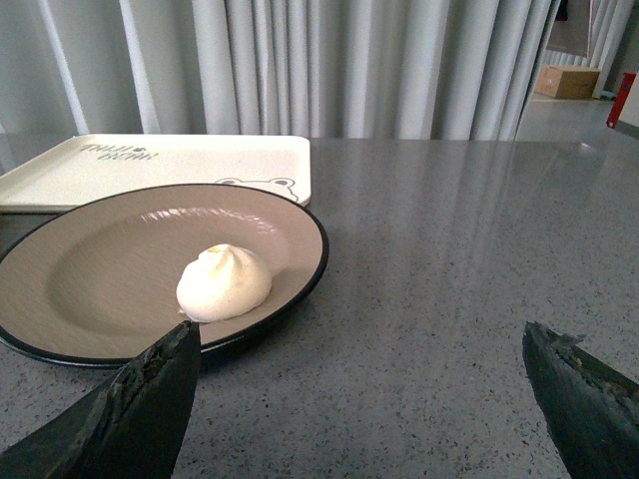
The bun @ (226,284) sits 23.0 cm from the camera.
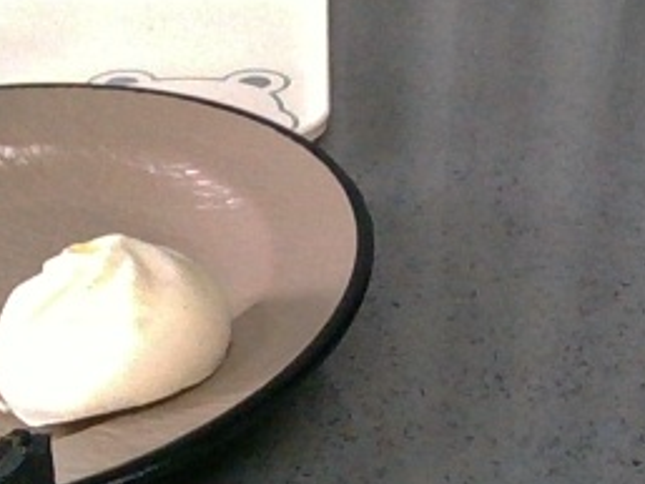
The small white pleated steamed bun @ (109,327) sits 23.3 cm from the camera.
